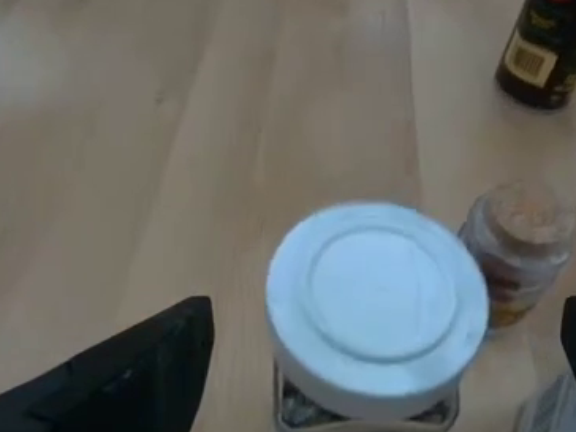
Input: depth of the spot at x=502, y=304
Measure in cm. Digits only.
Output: 18.5
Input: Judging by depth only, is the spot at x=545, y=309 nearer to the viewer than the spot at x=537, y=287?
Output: no
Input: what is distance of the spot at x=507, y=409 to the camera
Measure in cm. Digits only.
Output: 18.6
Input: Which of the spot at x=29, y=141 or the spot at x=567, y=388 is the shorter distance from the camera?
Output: spot at x=567, y=388
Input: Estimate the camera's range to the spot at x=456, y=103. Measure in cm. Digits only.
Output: 29.8
